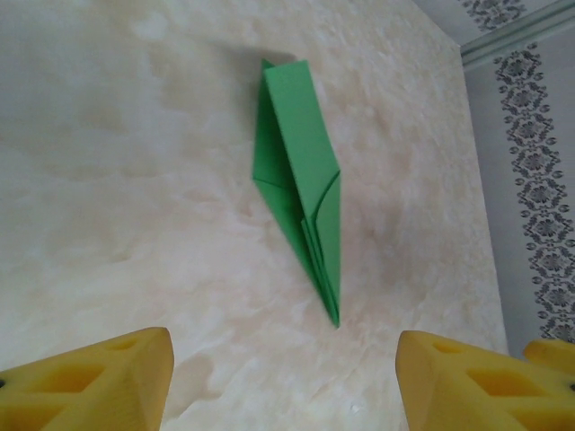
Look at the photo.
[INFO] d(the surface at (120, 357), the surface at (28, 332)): 0.102 meters
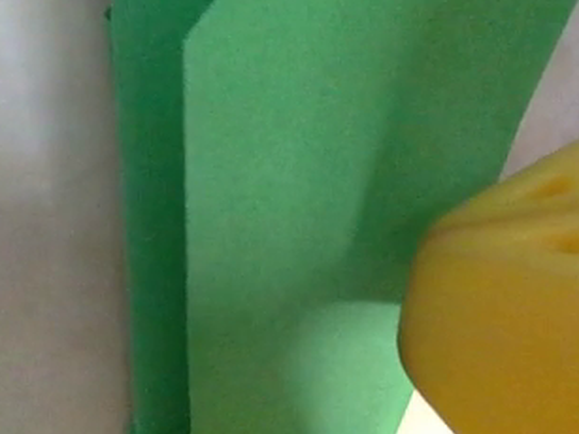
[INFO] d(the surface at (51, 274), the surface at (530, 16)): 0.064 meters
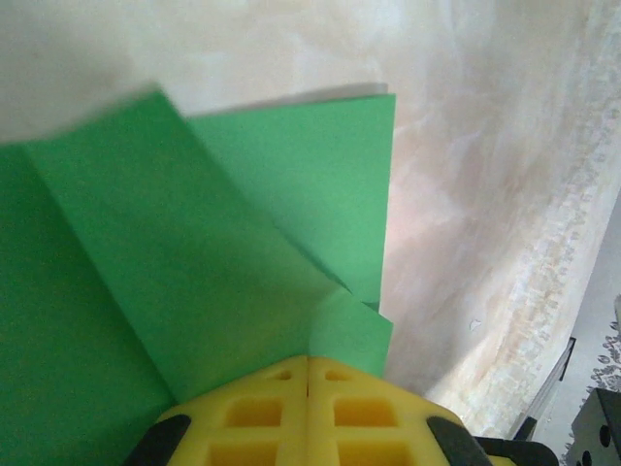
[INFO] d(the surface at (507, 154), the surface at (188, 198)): 0.143 meters
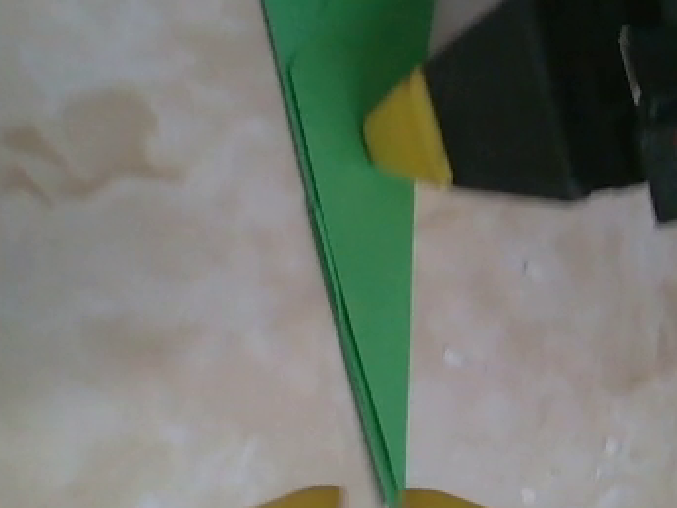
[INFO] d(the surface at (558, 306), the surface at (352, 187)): 0.097 meters
